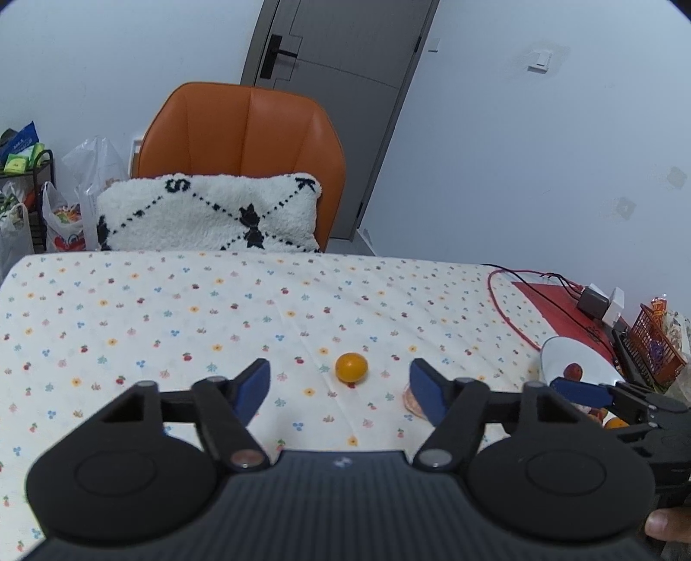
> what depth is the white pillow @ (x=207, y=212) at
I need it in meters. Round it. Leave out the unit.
0.56
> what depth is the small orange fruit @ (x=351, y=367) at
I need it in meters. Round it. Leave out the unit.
0.24
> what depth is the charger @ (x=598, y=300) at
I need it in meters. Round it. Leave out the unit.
0.49
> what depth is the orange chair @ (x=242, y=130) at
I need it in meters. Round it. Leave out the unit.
0.66
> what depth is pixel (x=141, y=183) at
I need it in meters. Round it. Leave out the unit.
0.49
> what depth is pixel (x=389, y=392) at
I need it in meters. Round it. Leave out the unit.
0.25
